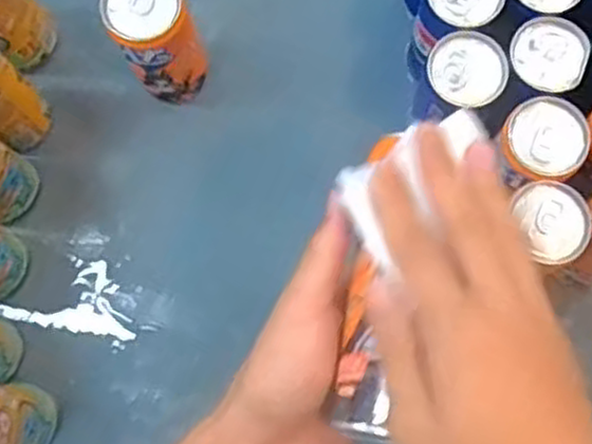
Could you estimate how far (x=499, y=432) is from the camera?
1.024 ft

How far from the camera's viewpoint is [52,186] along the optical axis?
26.53 inches

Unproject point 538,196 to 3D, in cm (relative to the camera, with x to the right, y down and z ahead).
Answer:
(15.6, -1.7, 50.3)

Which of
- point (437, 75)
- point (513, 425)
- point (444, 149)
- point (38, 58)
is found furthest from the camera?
point (38, 58)

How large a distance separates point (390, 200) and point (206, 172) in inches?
14.27

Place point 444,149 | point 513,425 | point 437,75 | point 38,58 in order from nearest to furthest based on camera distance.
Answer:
point 513,425
point 444,149
point 437,75
point 38,58

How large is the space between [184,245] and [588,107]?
0.358m

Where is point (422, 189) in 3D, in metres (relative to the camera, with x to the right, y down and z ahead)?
(0.058, -0.015, 0.363)

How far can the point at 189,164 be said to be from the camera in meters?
0.690

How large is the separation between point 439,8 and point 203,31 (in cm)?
22.9

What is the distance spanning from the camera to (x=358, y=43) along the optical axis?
2.339ft

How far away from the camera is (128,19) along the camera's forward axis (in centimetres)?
53.1

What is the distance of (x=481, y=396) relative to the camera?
316mm

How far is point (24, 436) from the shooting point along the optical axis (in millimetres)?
563

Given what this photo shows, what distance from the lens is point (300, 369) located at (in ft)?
1.262

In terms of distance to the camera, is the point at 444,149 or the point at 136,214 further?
the point at 136,214

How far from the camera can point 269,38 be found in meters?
0.690

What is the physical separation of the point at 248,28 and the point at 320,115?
10.4 cm

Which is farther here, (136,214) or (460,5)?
(136,214)

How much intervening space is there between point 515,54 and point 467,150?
0.170 meters

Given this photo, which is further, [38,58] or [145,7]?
[38,58]

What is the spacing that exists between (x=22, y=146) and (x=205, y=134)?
0.484 feet

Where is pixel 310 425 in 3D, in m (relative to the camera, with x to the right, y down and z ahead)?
(0.007, 0.097, 0.395)
